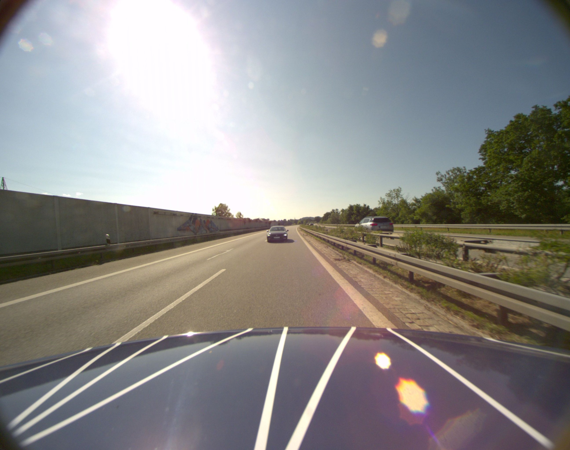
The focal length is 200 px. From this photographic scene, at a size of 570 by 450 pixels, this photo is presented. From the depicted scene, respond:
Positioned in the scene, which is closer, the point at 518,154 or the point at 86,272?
the point at 86,272

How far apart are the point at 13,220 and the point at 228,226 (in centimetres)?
2715

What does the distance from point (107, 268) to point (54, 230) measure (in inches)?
142

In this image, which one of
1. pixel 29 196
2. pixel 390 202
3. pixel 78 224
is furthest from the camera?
pixel 390 202

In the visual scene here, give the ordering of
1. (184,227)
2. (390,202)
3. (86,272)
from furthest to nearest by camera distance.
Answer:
(390,202), (184,227), (86,272)

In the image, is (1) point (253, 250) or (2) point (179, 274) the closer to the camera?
(2) point (179, 274)

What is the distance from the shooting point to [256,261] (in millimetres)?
9152

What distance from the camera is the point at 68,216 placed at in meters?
9.90

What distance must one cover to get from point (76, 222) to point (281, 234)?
41.1 ft

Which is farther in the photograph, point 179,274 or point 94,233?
point 94,233

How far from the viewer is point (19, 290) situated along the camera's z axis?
18.6 feet

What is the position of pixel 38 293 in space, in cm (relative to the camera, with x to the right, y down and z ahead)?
(-664, 178, 537)

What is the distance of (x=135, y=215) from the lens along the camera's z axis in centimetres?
1422

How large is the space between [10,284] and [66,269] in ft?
5.82

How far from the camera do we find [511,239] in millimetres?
11252

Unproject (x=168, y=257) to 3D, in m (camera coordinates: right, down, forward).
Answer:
(-6.62, 1.68, 11.24)

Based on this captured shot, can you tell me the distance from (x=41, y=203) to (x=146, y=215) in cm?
646

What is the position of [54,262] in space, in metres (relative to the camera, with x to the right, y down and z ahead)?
(-8.75, 1.33, 7.55)

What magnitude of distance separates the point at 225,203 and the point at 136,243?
1161 inches

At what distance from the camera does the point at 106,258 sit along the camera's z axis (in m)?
10.3

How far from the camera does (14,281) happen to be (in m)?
6.57

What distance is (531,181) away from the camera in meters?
23.7

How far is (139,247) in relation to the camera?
1186 cm
